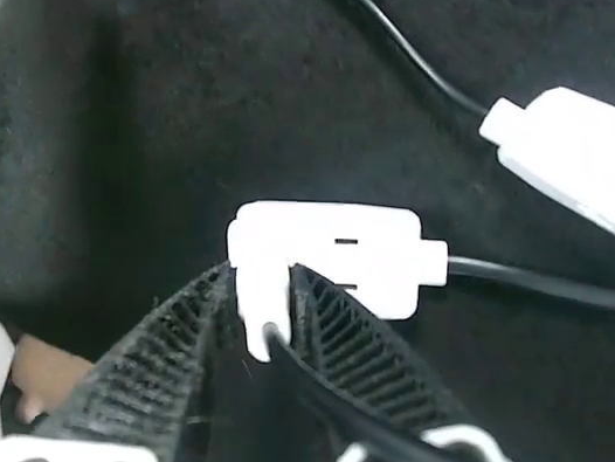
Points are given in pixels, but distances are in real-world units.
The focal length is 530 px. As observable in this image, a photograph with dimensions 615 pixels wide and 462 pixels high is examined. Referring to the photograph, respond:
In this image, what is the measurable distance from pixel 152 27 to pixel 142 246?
6.7 centimetres

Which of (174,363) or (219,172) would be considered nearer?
(174,363)

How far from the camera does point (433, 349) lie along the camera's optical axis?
0.15 meters

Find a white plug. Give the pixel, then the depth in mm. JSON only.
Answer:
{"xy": [326, 246], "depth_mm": 133}

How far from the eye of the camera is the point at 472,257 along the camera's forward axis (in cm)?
14.9

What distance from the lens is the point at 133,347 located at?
10.0 cm

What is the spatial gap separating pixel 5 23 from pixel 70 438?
14.4 centimetres

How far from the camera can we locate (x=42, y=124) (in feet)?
0.55

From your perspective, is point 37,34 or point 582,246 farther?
point 37,34

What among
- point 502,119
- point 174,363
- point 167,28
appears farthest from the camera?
point 167,28

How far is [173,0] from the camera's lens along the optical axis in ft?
0.51

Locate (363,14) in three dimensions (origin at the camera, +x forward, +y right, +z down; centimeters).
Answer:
(14.7, 1.5, -6.0)

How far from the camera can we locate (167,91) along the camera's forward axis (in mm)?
160

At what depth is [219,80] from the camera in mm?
156

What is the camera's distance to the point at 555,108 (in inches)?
4.73

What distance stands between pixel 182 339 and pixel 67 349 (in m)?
0.09

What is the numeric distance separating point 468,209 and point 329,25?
0.212 feet

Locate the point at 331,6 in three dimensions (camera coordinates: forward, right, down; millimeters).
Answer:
(148, 7, -63)
